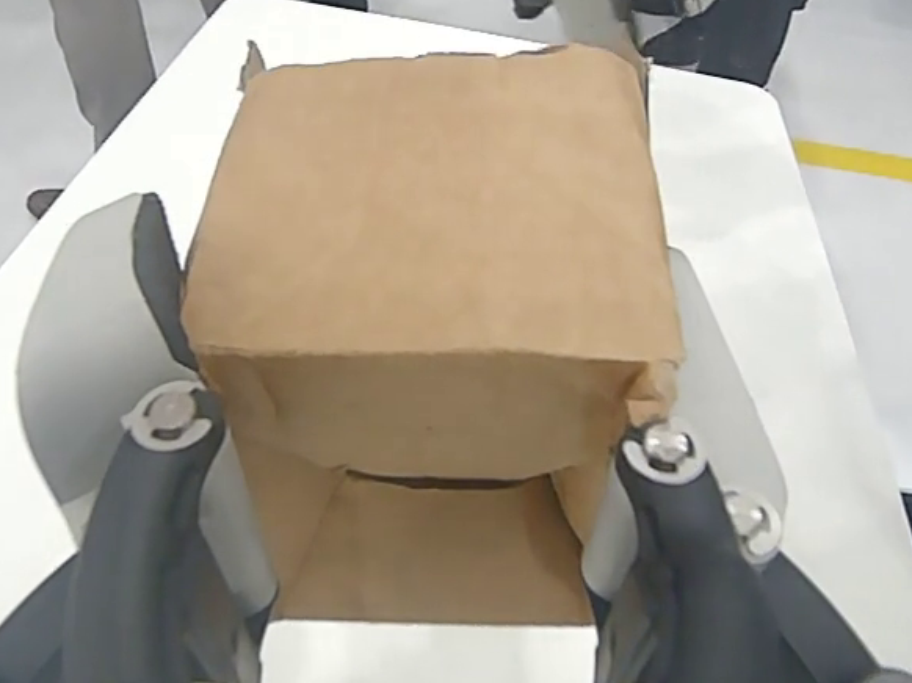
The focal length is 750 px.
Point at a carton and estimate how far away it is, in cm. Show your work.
Position in the image: (431, 242)
Opposite edges: (200, 359), (680, 327)
Size in the image = √((680 − 200)² + (359 − 327)²) = 481 px
Actual size ≈ 6.3 cm
Distance = focal length × actual size ÷ size in the image = 750 × 6.3 ÷ 481 = 9.8 cm
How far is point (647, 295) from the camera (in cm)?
10.1
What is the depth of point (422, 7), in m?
2.150
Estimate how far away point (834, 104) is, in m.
1.936
